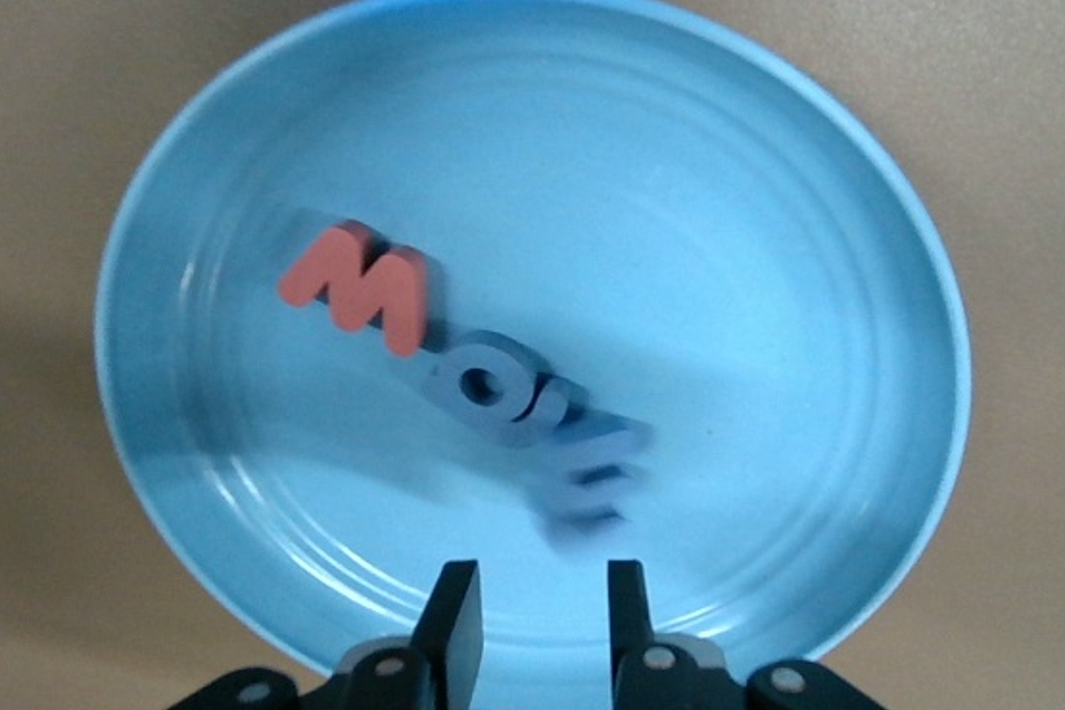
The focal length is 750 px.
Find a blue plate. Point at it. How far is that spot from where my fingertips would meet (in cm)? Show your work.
Where the fingertips would meet: at (542, 597), depth ≈ 16.4 cm
Blue plate: at (760, 231), depth ≈ 16.4 cm
Forward = object depth - fingertip depth = 16.4 - 16.4 = 0.0 cm
Right of the fingertips ≈ 4.8 cm
Down from the fingertips ≈ -8.1 cm
Straight-line distance = √(forward² + right² + down²) = √(0.0² + 4.8² + (-8.1)²) = 9.4 cm
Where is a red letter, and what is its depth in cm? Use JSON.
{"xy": [355, 288], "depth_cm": 16.9}
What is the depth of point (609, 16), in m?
0.133
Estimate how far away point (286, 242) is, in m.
0.170
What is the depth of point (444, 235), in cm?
16.9
